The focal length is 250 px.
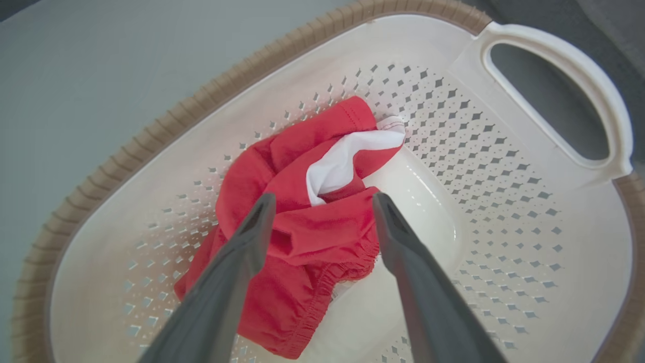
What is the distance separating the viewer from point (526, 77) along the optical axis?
29.2cm

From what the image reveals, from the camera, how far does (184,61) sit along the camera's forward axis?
26.9 cm

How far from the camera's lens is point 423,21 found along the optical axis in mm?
153

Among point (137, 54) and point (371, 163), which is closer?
point (371, 163)

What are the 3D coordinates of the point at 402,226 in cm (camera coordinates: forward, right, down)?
(8.9, 2.9, 1.3)

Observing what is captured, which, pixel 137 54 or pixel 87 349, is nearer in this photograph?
pixel 87 349

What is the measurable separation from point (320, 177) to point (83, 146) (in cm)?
26.3

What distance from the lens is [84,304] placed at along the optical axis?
12.1 cm

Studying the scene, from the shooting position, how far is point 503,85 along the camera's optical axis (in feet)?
0.506

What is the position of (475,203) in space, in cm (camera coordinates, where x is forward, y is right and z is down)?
(22.3, 14.0, 1.1)

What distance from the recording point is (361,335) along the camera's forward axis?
23.4cm

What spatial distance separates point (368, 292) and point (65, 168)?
0.339 metres

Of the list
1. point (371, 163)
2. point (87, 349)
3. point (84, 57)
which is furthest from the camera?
point (84, 57)

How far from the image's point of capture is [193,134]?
0.140 m

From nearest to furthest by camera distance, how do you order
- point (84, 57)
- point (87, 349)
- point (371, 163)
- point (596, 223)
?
point (87, 349) < point (596, 223) < point (371, 163) < point (84, 57)

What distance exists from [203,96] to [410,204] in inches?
8.30

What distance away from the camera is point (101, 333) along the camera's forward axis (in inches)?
4.87

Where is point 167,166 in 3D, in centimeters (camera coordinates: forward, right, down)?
(14.1, -9.2, -1.5)

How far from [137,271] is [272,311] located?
0.097 metres

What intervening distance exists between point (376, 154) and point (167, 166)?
15.4cm

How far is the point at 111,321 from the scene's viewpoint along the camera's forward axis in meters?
0.131

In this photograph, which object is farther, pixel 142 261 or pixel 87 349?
pixel 142 261

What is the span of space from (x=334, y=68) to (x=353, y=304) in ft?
0.700
